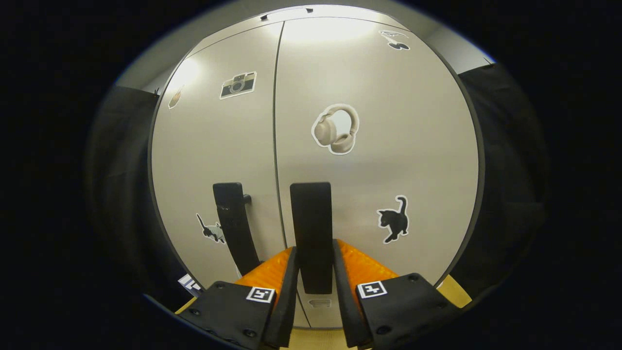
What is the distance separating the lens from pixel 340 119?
14.4 centimetres

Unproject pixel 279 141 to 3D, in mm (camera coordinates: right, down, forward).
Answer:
(-34, -44, 154)

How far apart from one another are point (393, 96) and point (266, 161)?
0.164 metres

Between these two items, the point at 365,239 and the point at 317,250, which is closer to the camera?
the point at 317,250

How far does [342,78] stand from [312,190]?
0.143 m

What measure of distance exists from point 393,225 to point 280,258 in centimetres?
12.5

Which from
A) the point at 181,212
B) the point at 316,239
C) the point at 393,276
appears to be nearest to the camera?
the point at 393,276

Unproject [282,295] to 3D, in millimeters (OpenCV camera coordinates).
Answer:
(-16, 72, 61)

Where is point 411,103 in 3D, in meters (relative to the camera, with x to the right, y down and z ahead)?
(0.113, -0.096, 0.130)

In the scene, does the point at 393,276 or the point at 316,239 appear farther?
the point at 316,239

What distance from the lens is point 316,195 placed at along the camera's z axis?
11.7 cm

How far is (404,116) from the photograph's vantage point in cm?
13.4

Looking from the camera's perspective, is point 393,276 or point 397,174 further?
point 397,174

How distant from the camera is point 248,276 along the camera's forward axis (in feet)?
0.261

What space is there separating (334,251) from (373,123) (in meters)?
0.142

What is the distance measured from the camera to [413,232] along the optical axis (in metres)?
0.148

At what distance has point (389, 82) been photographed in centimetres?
13.0

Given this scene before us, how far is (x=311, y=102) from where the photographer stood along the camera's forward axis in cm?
14.5

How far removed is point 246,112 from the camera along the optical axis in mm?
155

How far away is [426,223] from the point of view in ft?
0.475

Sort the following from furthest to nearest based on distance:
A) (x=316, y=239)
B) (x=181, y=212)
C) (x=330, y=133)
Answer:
(x=181, y=212) → (x=330, y=133) → (x=316, y=239)

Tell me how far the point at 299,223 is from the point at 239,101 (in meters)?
0.172

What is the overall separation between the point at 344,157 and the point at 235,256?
16.3 cm
